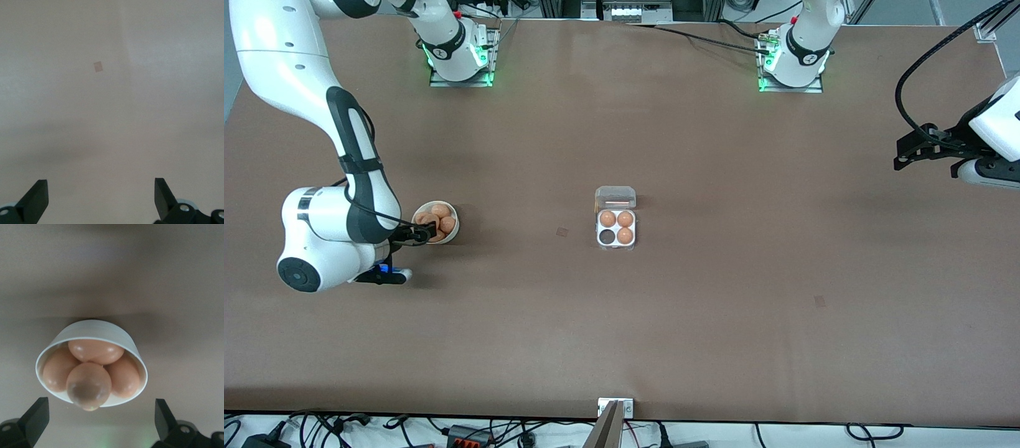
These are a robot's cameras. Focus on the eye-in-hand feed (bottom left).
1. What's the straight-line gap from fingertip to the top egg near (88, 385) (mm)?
Around 21 millimeters, I'd say.
